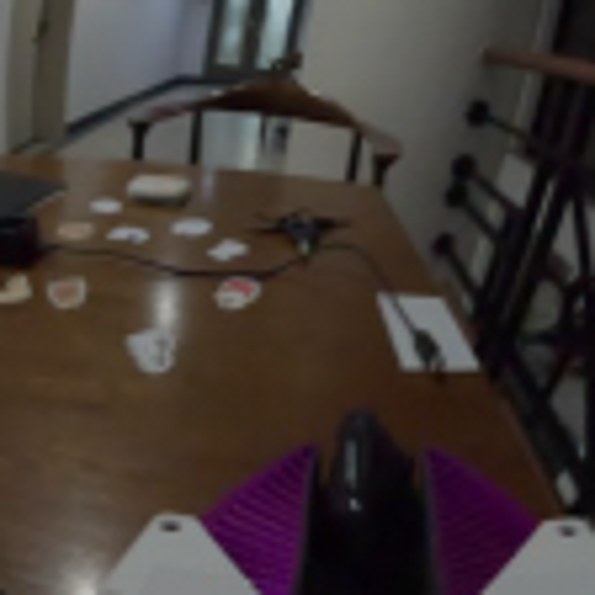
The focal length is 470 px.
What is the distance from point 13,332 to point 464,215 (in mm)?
1491

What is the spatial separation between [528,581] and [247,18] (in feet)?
22.654

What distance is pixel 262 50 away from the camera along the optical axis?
5.939m

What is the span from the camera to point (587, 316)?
2.449 ft

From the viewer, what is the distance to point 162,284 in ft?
1.194

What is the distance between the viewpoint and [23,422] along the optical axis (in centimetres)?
22.1

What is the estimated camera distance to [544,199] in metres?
0.938

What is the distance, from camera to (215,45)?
5862mm

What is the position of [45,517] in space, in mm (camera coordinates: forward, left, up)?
(175, 123, -102)

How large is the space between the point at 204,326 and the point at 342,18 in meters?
1.382

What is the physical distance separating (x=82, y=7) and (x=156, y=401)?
3.774 metres

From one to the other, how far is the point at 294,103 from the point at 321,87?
0.354 m

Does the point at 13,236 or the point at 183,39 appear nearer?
the point at 13,236

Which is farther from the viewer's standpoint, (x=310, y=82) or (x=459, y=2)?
(x=310, y=82)

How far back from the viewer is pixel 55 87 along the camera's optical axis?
2.915 m

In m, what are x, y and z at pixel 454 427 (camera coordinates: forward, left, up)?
(0.265, -0.094, -0.080)

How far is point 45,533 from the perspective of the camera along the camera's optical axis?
0.168 m

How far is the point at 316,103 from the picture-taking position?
46.73 inches

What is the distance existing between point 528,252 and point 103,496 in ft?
3.432

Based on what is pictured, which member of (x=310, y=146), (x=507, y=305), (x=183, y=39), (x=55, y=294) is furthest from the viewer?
(x=183, y=39)

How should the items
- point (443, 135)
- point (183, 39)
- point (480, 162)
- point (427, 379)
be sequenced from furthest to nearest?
point (183, 39)
point (480, 162)
point (443, 135)
point (427, 379)

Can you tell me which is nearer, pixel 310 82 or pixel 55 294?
pixel 55 294

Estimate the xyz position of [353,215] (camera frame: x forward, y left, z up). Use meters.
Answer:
(0.554, -0.066, 0.100)
